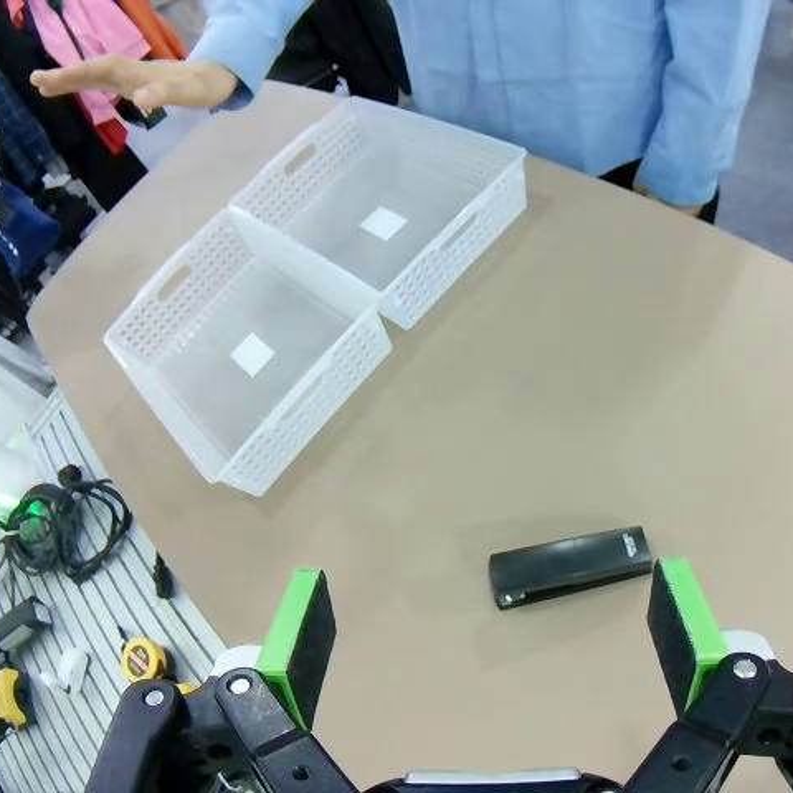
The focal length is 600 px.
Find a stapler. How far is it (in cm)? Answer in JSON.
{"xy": [574, 567], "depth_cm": 40.1}
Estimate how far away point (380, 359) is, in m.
0.56
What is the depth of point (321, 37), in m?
1.87
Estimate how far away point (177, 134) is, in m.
2.56
